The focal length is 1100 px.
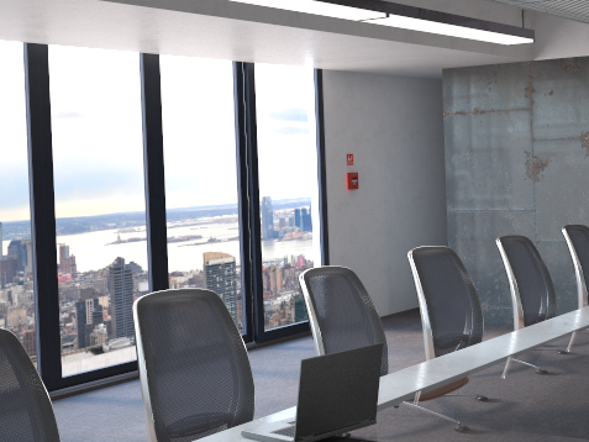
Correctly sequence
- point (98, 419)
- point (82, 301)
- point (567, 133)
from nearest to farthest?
point (98, 419) < point (82, 301) < point (567, 133)

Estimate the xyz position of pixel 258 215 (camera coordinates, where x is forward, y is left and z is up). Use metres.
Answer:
(9.94, 0.32, 0.05)

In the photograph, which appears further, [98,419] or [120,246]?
[120,246]

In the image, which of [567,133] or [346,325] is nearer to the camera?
[346,325]

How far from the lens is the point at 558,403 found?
3.85 m

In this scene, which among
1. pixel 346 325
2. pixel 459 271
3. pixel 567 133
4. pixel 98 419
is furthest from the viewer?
pixel 567 133

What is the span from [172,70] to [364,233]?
3.08 meters

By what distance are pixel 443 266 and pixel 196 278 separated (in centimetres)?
397

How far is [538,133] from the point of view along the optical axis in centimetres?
1027

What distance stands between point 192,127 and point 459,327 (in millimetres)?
4237

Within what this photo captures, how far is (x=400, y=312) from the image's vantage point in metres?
11.7

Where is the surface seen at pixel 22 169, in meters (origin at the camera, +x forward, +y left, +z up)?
(7.95, 1.93, 0.37)

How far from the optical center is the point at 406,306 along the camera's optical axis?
11.9 metres

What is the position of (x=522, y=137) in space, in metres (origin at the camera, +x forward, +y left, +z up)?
(10.37, -2.19, 0.80)

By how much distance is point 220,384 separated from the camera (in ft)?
13.7

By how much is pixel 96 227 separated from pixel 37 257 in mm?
609

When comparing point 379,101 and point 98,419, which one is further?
point 379,101

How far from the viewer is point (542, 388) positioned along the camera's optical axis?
4.11 meters

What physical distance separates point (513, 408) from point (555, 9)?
212cm

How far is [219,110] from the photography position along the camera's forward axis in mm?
9624

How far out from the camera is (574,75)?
10.0 meters

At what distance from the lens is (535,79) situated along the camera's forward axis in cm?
1026

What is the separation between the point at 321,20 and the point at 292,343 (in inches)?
141
